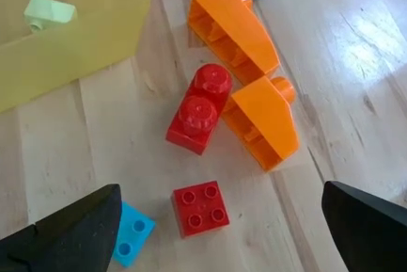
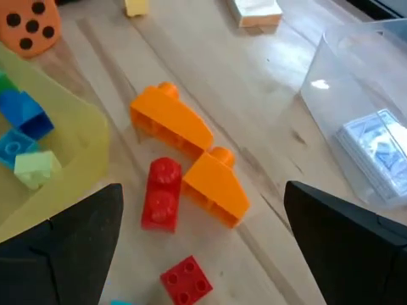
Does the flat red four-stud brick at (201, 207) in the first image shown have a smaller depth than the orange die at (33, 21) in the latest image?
yes
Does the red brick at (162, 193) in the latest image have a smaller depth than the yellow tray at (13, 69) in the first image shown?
no
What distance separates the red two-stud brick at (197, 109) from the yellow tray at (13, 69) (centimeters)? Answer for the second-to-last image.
12.1
